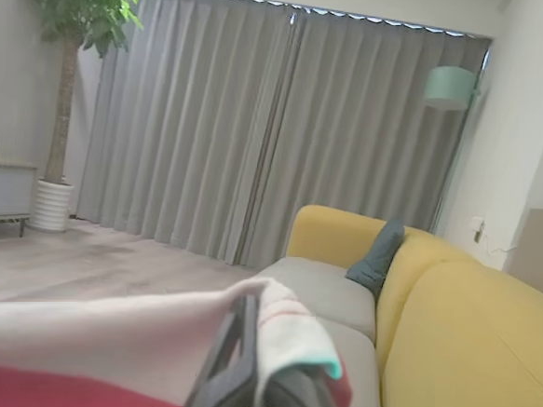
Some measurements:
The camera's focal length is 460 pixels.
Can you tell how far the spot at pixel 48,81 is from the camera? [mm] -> 3504 millimetres.
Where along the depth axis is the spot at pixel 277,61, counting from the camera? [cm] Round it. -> 385 centimetres.
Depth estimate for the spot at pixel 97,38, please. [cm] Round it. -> 333 centimetres.
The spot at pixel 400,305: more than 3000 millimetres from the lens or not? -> No.
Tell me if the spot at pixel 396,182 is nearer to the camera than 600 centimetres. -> Yes.
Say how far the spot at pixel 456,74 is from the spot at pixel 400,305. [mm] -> 1995 millimetres.
